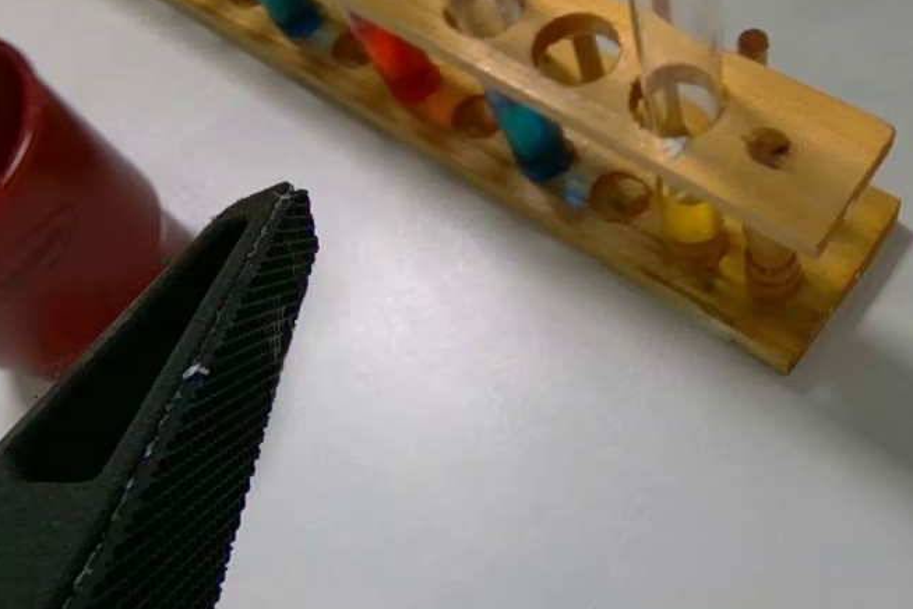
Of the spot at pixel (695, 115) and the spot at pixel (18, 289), the spot at pixel (18, 289) is lower.
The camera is 10in above the table.
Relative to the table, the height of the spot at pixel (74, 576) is 8in.
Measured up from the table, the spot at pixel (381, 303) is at 0in.
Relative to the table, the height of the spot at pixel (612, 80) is 3in.
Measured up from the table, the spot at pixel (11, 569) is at 8in.
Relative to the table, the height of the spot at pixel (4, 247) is 3in.
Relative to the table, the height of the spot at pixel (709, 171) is 3in.
